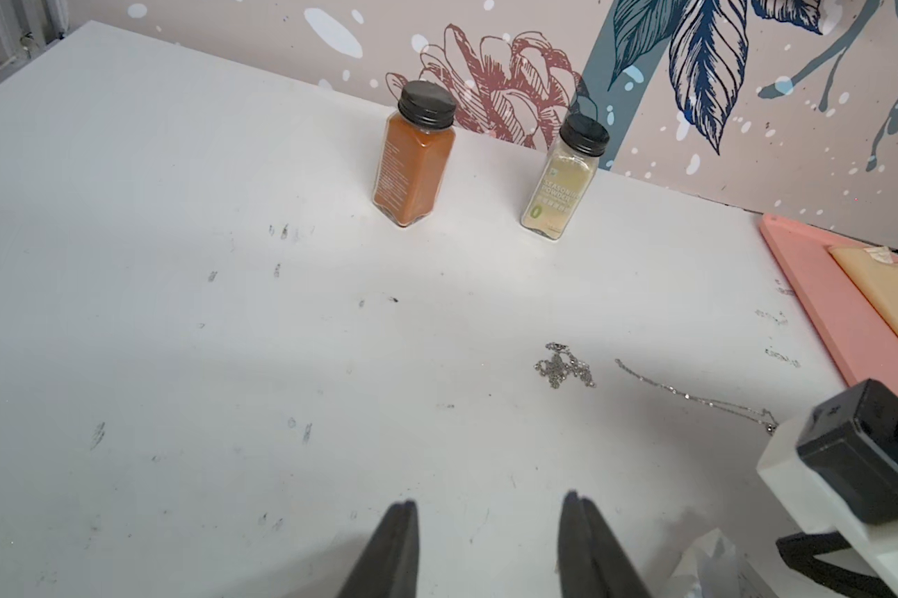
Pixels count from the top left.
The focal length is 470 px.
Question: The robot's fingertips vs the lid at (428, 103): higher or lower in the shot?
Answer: lower

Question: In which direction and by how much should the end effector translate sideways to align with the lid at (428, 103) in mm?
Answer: 44 left

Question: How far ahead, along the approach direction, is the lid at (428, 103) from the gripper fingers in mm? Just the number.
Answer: 294

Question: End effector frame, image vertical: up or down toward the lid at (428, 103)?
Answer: up

